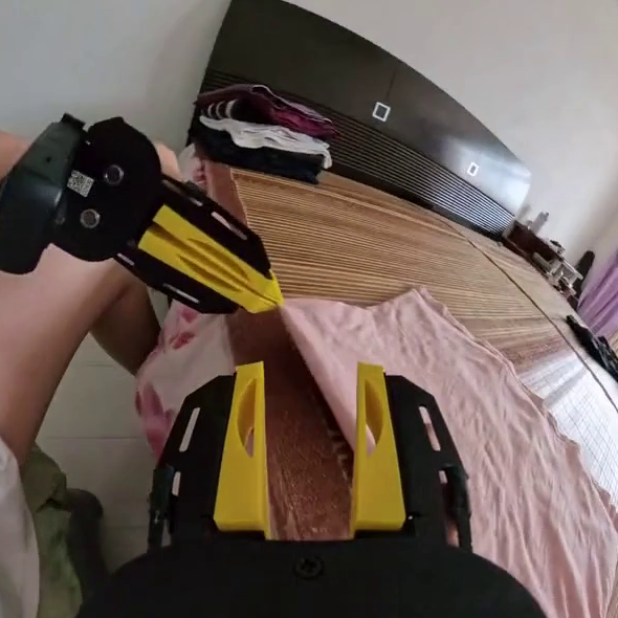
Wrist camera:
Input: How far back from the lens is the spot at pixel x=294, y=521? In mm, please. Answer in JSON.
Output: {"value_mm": 187}
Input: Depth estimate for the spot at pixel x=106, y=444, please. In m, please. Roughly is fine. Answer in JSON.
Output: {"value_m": 0.66}
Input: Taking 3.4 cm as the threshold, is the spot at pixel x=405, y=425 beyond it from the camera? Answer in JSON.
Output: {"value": true}
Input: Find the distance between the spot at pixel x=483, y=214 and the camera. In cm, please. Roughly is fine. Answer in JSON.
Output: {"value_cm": 179}
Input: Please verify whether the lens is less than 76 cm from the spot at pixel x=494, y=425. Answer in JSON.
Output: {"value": true}
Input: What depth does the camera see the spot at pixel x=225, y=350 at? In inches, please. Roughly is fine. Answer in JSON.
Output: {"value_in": 11}
